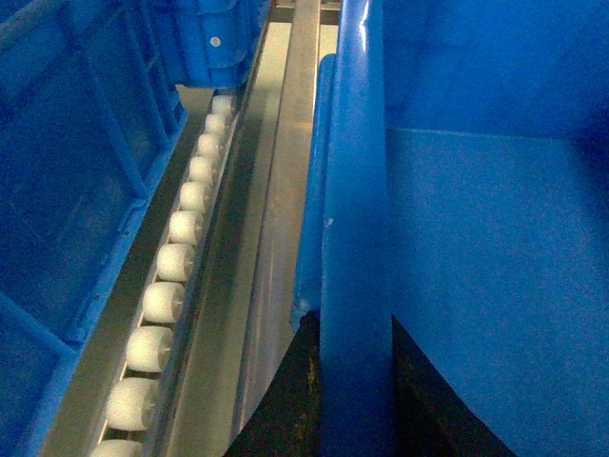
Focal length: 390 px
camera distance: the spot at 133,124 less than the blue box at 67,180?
Nope
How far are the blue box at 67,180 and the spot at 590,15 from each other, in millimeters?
Straight line: 338 mm.
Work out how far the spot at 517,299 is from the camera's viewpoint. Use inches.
10.0 in from the camera.
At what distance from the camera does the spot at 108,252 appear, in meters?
It's 0.284 m away.
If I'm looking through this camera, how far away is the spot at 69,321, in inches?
I'd estimate 9.4 in.
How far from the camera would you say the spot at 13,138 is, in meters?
That's 0.185 m.
